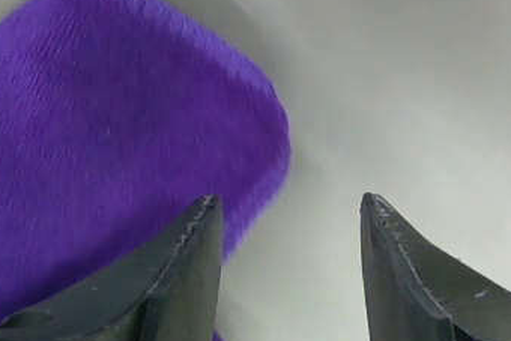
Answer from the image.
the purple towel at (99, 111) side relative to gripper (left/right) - left
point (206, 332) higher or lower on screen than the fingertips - lower
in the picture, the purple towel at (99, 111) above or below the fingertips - above
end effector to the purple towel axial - 2 cm
